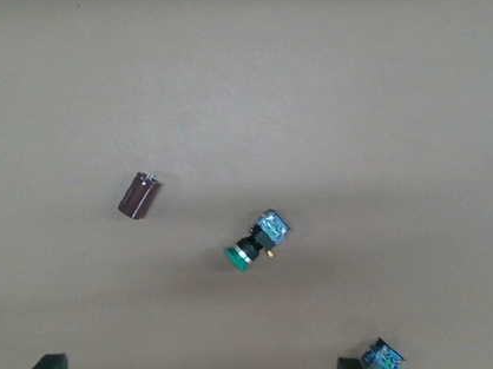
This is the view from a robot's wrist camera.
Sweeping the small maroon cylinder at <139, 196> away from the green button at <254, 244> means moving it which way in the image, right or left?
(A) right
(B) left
B
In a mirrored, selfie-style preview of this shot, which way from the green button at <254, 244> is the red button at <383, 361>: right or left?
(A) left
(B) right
A
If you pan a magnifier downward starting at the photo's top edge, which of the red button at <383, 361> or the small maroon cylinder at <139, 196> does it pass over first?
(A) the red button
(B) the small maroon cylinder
B
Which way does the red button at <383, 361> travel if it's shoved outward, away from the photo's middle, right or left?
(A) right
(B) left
A
